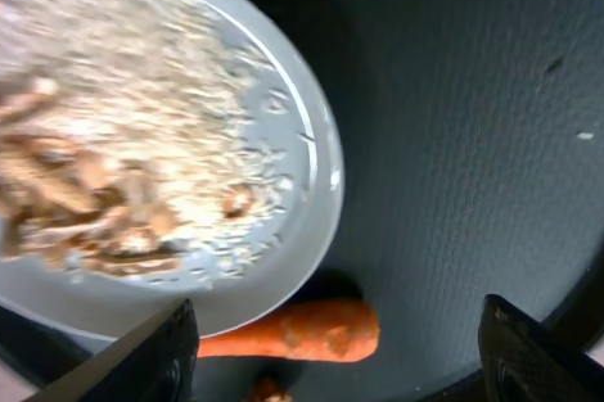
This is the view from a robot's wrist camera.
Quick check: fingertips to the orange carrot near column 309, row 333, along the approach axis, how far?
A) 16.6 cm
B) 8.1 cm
B)
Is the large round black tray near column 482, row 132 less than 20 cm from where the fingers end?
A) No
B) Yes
B)
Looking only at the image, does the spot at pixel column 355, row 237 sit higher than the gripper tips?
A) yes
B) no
A)
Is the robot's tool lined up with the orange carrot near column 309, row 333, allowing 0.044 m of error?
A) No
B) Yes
A)
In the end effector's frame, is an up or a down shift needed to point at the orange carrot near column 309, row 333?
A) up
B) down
B)
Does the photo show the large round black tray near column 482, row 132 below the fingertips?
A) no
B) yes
A)
